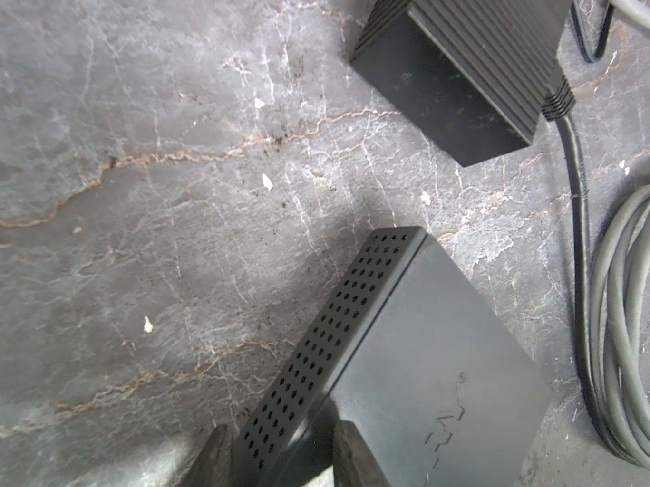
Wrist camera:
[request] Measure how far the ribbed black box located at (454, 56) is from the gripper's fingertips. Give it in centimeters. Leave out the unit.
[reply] 12.3
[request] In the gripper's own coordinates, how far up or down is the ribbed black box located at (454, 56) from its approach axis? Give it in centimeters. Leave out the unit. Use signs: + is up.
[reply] 9.7
